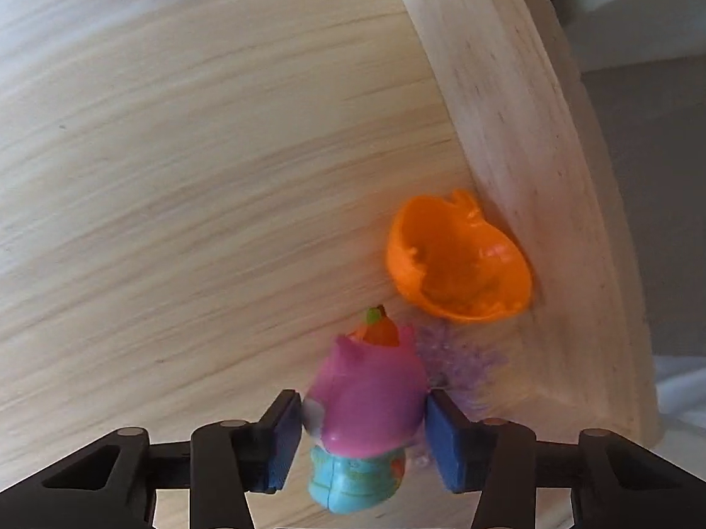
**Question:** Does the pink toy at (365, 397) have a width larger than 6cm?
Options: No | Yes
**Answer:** No

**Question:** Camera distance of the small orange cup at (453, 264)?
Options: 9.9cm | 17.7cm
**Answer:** 17.7cm

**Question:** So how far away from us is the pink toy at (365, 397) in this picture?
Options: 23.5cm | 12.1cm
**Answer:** 12.1cm

